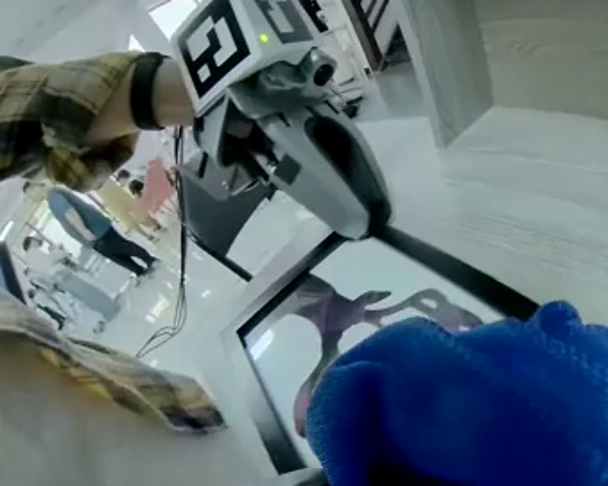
the point at <280, 467> z-depth (centimetres) = 11
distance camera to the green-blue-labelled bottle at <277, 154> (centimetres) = Can't see any green-blue-labelled bottle.
camera-to-point at <454, 187> distance (centimetres) = 21
